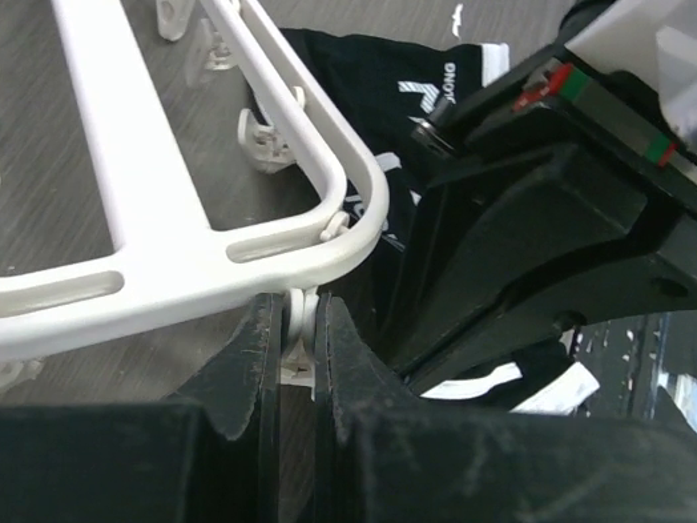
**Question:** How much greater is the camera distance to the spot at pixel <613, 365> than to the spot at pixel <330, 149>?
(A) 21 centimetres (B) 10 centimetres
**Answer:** A

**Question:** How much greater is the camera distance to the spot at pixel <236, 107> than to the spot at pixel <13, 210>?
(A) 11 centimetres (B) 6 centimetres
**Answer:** B

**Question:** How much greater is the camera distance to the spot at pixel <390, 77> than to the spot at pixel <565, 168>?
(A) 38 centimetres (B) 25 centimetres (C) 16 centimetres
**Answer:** B

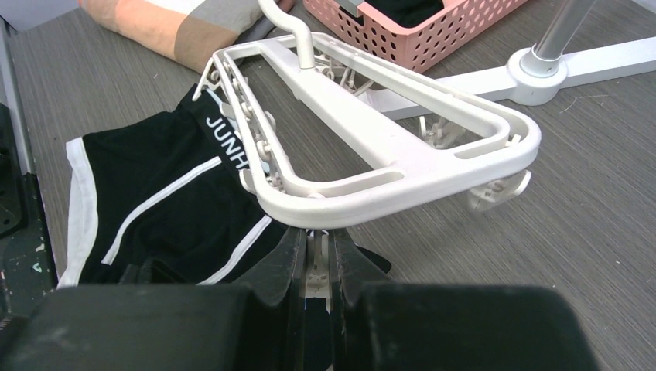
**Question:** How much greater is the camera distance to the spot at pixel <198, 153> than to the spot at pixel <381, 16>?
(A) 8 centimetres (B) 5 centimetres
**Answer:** B

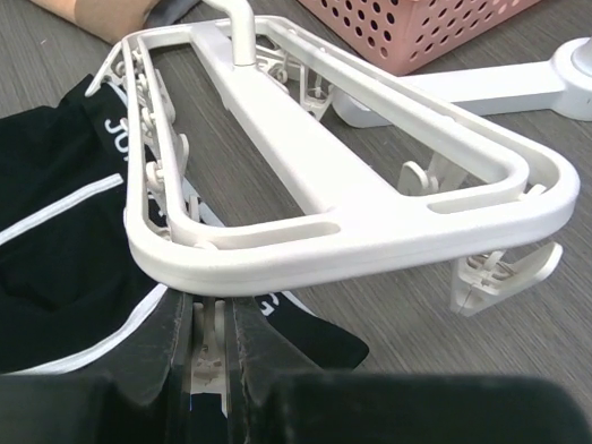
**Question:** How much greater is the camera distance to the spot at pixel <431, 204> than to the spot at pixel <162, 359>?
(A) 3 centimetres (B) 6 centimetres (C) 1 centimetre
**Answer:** B

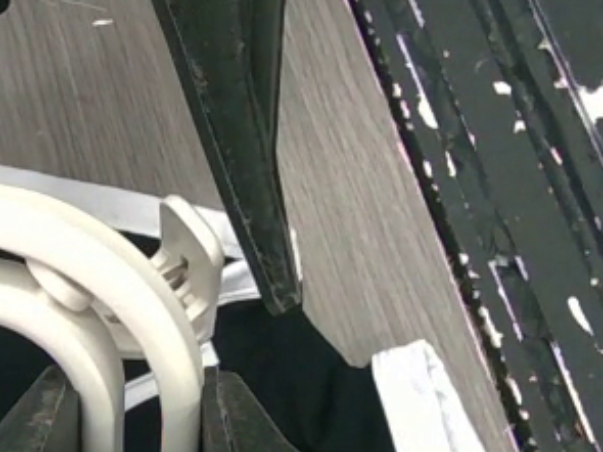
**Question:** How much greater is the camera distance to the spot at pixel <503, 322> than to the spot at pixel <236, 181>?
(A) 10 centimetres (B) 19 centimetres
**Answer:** B

